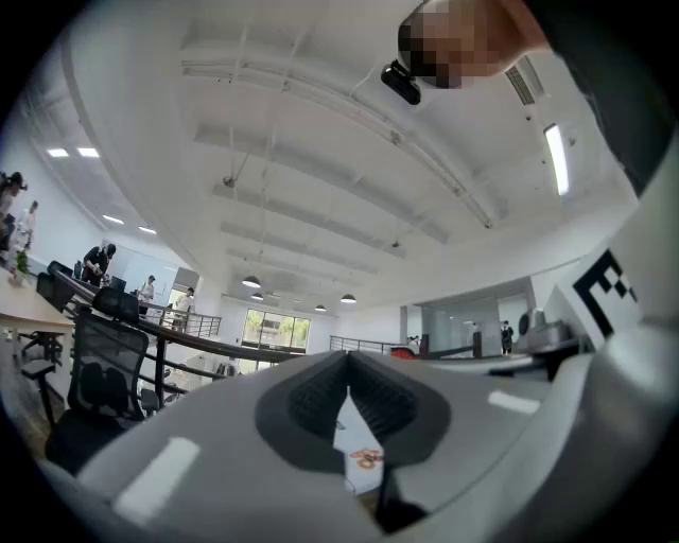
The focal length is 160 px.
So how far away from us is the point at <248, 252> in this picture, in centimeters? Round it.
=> 494 centimeters
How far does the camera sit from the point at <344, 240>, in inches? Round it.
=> 173 inches
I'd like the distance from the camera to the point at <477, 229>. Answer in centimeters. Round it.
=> 317 centimeters
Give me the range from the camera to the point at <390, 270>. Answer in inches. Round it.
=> 220 inches
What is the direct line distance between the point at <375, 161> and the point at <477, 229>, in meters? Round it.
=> 3.04 meters
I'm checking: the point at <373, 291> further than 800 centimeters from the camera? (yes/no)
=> no
